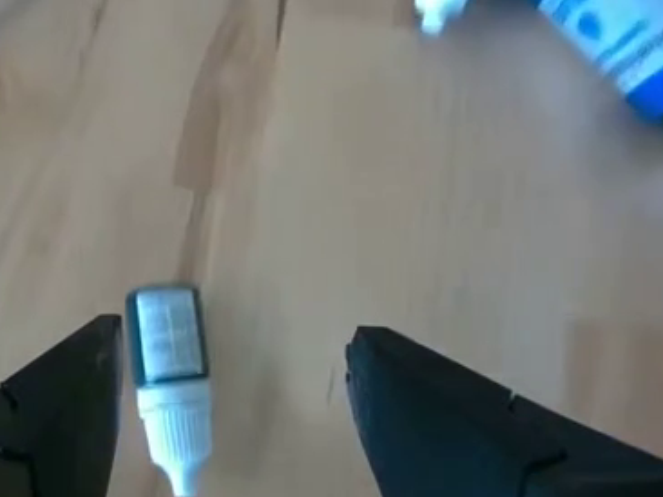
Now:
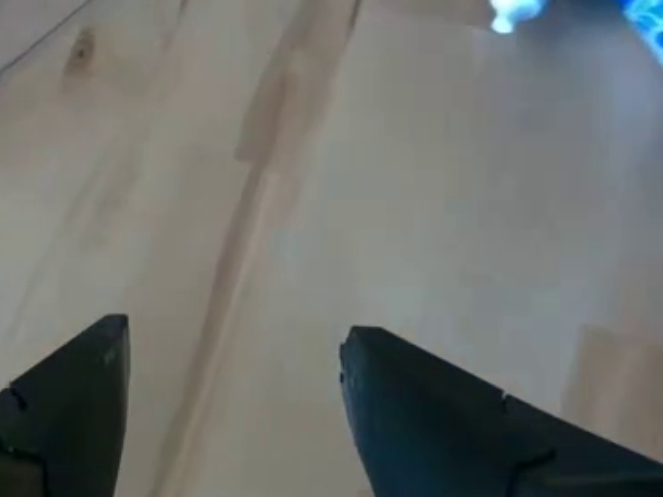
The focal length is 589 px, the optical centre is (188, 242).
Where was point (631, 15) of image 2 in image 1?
[546, 5]
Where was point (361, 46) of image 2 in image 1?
[291, 54]
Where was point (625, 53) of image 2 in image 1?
[542, 44]
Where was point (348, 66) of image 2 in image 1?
[281, 75]
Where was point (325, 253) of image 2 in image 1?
[289, 276]
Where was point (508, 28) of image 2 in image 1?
[438, 24]
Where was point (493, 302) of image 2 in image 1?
[473, 305]
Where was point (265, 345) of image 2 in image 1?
[239, 391]
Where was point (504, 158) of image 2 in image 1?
[454, 155]
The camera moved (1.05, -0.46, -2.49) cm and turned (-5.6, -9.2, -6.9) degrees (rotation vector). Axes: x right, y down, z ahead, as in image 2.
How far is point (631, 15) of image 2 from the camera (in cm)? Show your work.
Match in image 1: (546, 5)
Lens distortion: too large to triangulate
Estimated depth ≈ 16.7 cm
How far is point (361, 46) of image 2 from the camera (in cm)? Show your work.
Match in image 1: (291, 54)
Lens distortion: small
Without the rotation = (291, 54) rotated by (5.6, 9.2, 6.9) degrees = (426, -1)
Shift in x = 426 - 361 = 65 px
Pixels from centre = 426 - 188 = 238 px
Depth = (focal length × move right - pixels from centre × move ahead) / shift = (589 × 1.05 - 238 × (-2.49)) / 65 = (618.45 - (-592.62)) / 65 = 1211.07 / 65 = 18.6 cm
